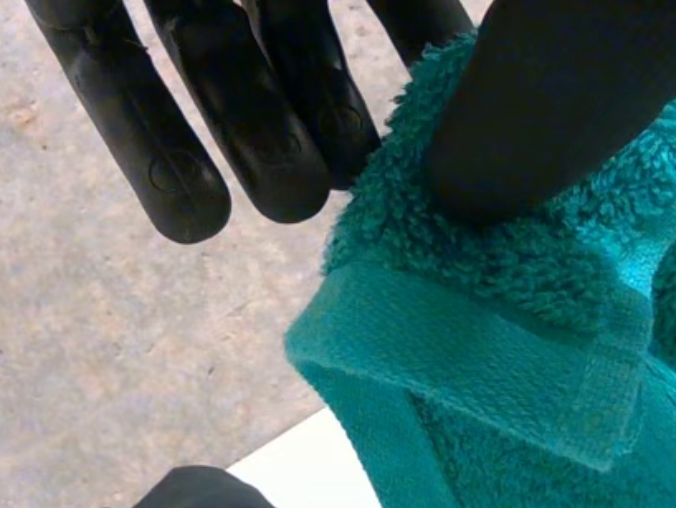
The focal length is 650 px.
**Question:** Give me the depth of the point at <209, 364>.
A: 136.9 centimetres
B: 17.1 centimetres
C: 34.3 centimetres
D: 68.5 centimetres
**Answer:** D

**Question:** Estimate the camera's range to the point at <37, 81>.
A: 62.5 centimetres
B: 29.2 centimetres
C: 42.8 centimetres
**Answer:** A

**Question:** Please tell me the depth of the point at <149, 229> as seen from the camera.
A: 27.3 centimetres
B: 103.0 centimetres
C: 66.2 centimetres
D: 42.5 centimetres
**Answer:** C

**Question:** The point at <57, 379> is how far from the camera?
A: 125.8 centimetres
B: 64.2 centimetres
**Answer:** B

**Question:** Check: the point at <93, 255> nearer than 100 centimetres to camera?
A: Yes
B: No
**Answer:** A

